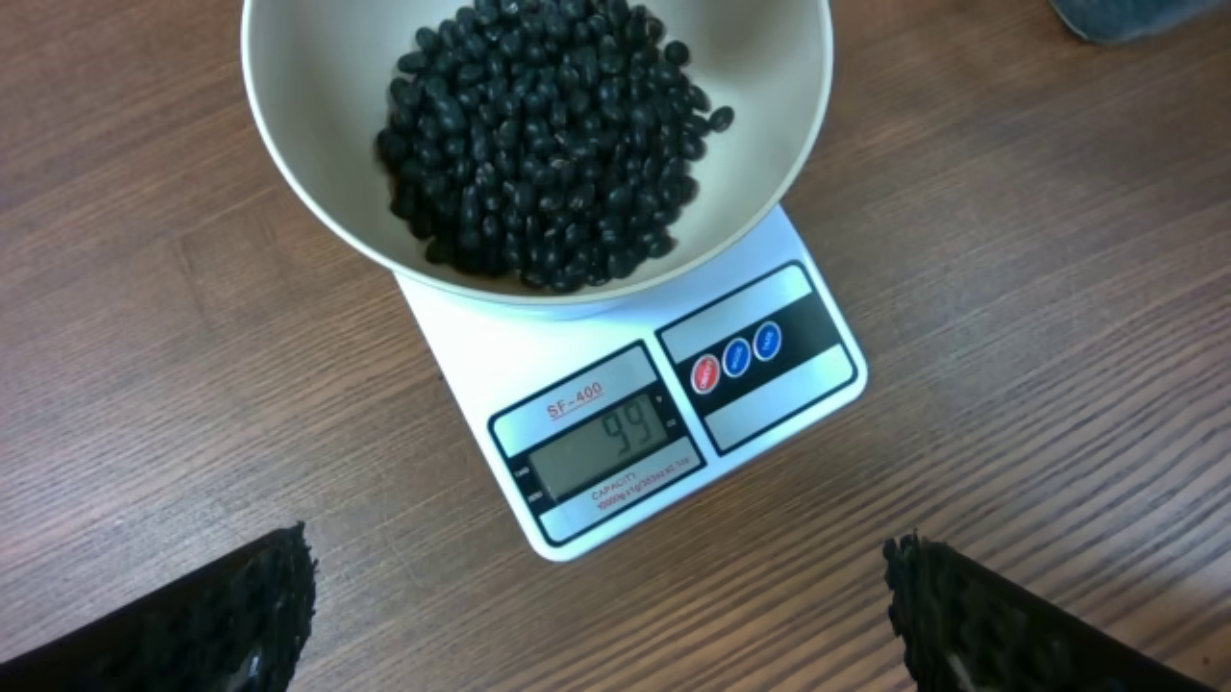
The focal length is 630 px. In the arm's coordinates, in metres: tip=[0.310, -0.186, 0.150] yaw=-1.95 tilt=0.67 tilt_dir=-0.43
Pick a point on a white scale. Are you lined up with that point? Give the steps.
White scale: at (622, 402)
Where the gripper would land if it went straight down: (599, 515)
Gap right in the picture ~ 0.008 m
Gap up in the picture ~ 0.042 m
Picture right, in the arm's axes = (cos(yaw), sin(yaw)) = (cos(-1.95), sin(-1.95)) = (-0.370, -0.929)
Picture up, in the arm's axes = (-sin(yaw), cos(yaw)) = (0.929, -0.370)
Move = gap right * picture right + gap up * picture up = 0.008 * (-0.370, -0.929) + 0.042 * (0.929, -0.370) = (0.036, -0.023) m
New position = tip + move = (0.310, -0.186) + (0.036, -0.023) = (0.346, -0.209) m
Length of the move = sqrt(0.036**2 + (-0.023)**2) = 0.043 m
Lined up (within 0.02 m)? 0.043 >= 0.02, so no
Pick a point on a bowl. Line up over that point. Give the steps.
Bowl: at (322, 45)
Where the gripper would land if it went straight down: (599, 515)
Gap right in the picture ~ -0.095 m
Gap up in the picture ~ 0.151 m
Picture right, in the arm's axes = (cos(yaw), sin(yaw)) = (cos(-1.95), sin(-1.95)) = (-0.370, -0.929)
Picture up, in the arm's axes = (-sin(yaw), cos(yaw)) = (0.929, -0.370)
Move = gap right * picture right + gap up * picture up = -0.095 * (-0.370, -0.929) + 0.151 * (0.929, -0.370) = (0.175, 0.032) m
New position = tip + move = (0.310, -0.186) + (0.175, 0.032) = (0.485, -0.154) m
Length of the move = sqrt(0.175**2 + 0.032**2) = 0.178 m
Lined up before moving (within 0.02 m)? 0.178 >= 0.02, so no
